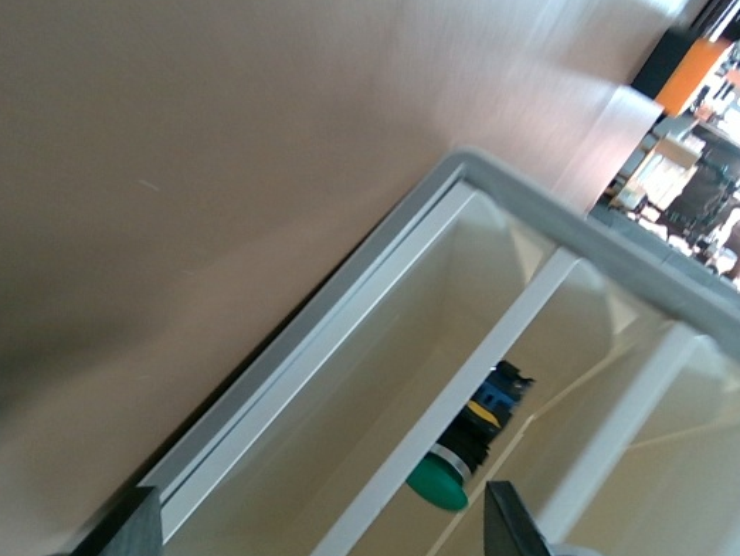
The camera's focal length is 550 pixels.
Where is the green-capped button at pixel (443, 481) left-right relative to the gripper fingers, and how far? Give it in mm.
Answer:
51 millimetres right
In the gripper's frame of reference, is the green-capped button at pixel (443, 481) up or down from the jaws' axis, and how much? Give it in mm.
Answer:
42 millimetres down
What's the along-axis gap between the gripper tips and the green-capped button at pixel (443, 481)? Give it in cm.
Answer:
10.3 centimetres
